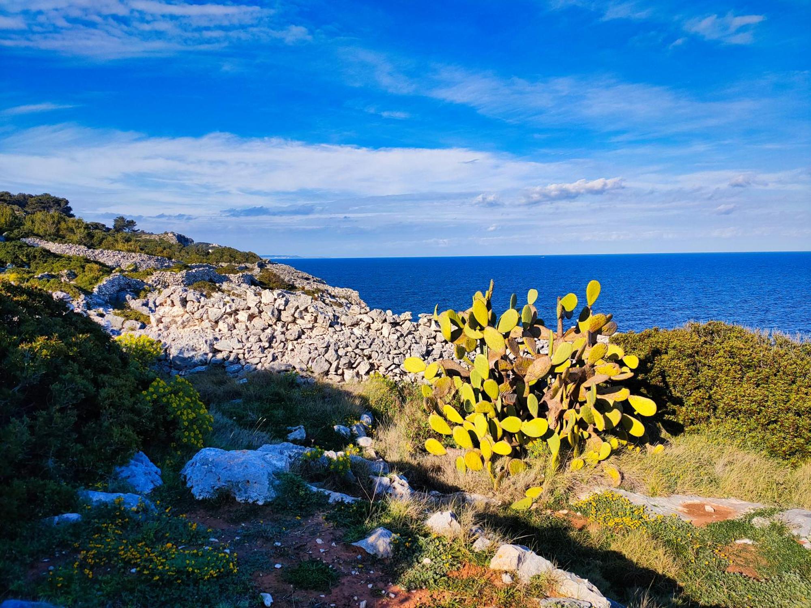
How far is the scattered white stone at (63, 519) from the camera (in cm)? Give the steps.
Edges: (44, 521), (82, 516)
True size ≈ 31.3 cm
Size in the image = √((82 - 44)² + (521 - 516)²) = 38 px
Focal length ≈ 470 px
Depth = focal length · true size / size in the image = 470 · 31.3 / 38 = 387.1 cm
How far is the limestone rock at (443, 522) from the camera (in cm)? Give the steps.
Edges: (425, 524), (459, 524)
True size ≈ 34.2 cm
Size in the image = 459 - 425 = 34 px
Depth = focal length · true size / size in the image = 470 · 34.2 / 34 = 472.8 cm
